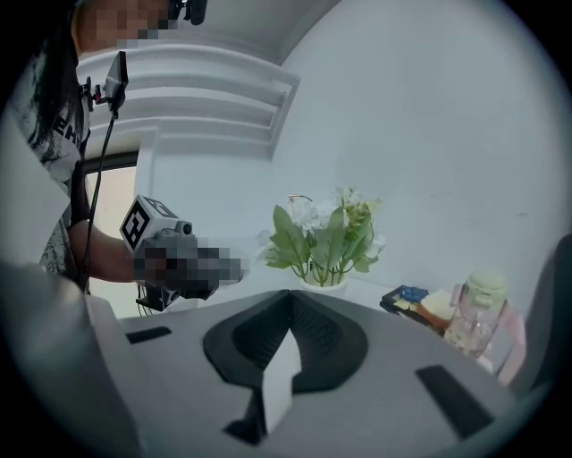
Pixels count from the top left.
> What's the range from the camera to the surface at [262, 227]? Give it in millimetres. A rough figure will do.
Approx. 1068 mm.
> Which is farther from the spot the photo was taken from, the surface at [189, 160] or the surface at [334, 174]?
The surface at [189, 160].
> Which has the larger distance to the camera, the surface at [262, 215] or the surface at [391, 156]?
The surface at [262, 215].
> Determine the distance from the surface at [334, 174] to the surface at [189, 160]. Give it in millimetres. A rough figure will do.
Approx. 960 mm.
